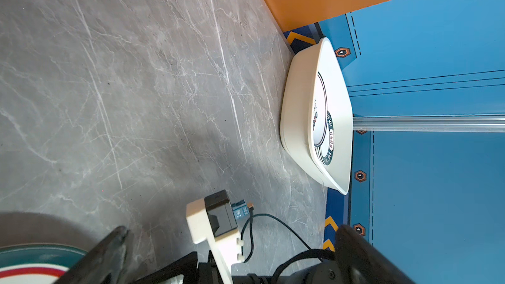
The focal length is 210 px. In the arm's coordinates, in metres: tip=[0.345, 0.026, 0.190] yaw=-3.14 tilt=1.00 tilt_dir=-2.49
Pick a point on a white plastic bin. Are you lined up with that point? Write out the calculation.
White plastic bin: at (299, 114)
Spot straight below the gripper: (85, 181)
Offset right in the image ≈ 0.394 m
Offset up in the image ≈ 0.081 m
Image right, in the arm's axes = (cos(yaw), sin(yaw)) = (cos(-3.14), sin(-3.14)) = (-1.000, -0.002)
Image up, in the arm's axes = (-sin(yaw), cos(yaw)) = (0.002, -1.000)
Move = offset right * image right + offset up * image up = 0.394 * (-1.000, -0.002) + 0.081 * (0.002, -1.000) = (-0.394, -0.082) m
New position = tip + move = (0.345, 0.026) + (-0.394, -0.082) = (-0.049, -0.056) m
Distance to move = sqrt((-0.394)^2 + (-0.082)^2) = 0.402 m
Lined up (within 0.02 m)? 0.402 >= 0.02, so no
